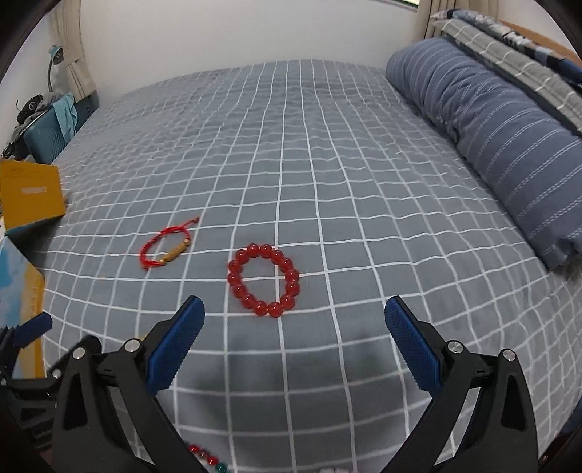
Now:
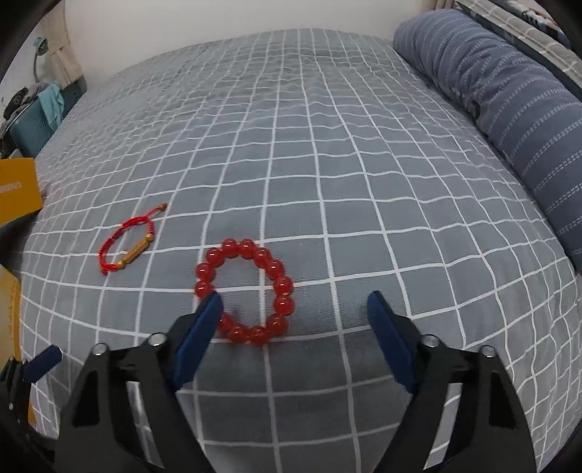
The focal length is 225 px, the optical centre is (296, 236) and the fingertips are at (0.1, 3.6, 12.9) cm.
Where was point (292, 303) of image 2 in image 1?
[298, 286]
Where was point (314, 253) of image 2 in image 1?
[313, 254]
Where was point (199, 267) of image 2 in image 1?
[230, 263]
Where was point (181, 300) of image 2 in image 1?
[216, 287]
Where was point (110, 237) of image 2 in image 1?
[149, 241]
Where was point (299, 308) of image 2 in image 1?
[304, 291]
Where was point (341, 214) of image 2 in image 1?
[333, 228]
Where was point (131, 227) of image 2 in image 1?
[168, 235]
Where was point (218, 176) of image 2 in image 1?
[239, 198]
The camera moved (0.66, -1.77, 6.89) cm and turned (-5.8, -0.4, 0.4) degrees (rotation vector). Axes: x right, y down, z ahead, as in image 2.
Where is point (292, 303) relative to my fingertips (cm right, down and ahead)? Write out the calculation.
Match in image 1: (298, 286)
Lens distortion: small
Without the rotation = (298, 286) rotated by (5.8, 0.4, -0.4) degrees = (300, 263)
Disparity in y = 263 - 303 = -40 px
Pixels from centre = 263 - 236 = 27 px
Depth = (focal length × move down - pixels from centre × move ahead) / disparity = (225 × (-1.77) - 27 × 6.89) / (-40) = (-398.25 - 186.03) / (-40) = -584.28 / (-40) = 14.6 cm
Right of the camera = (x - centre x) × depth / focal length = (292 - 296) × 14.6 / 225 = -0.3 cm
Down from the camera = (y - centre y) × depth / focal length = (303 - 236) × 14.6 / 225 = 4.3 cm
From the fingertips = (right, down, depth) - fingertips = (-0.3, 4.3, 14.6) - (0.1, 3.6, 12.9) = (-0.4, 0.7, 1.7) cm
Between the fingers? maybe
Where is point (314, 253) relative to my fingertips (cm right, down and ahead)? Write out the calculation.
Match in image 1: (313, 254)
Lens distortion: small
Without the rotation = (313, 254) rotated by (5.8, 0.4, -0.4) degrees = (315, 231)
Disparity in y = 231 - 253 = -22 px
Pixels from centre = 231 - 236 = -5 px
Depth = (focal length × move down - pixels from centre × move ahead) / disparity = (225 × (-1.77) - (-5) × 6.89) / (-22) = (-398.25 - (-34.45)) / (-22) = -363.8 / (-22) = 16.5 cm
Right of the camera = (x - centre x) × depth / focal length = (314 - 296) × 16.5 / 225 = 1.3 cm
Down from the camera = (y - centre y) × depth / focal length = (253 - 236) × 16.5 / 225 = 1.2 cm
From the fingertips = (right, down, depth) - fingertips = (1.3, 1.2, 16.5) - (0.1, 3.6, 12.9) = (1.2, -2.4, 3.6) cm
Between the fingers? no
